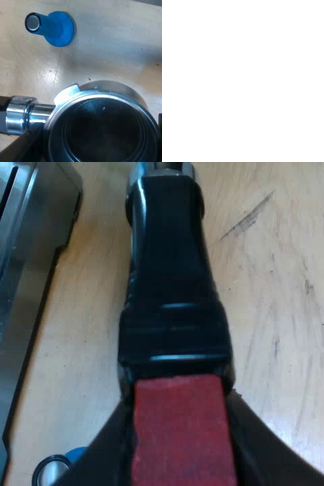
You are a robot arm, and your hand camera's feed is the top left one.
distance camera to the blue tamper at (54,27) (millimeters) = 277
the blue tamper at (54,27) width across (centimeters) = 4.4
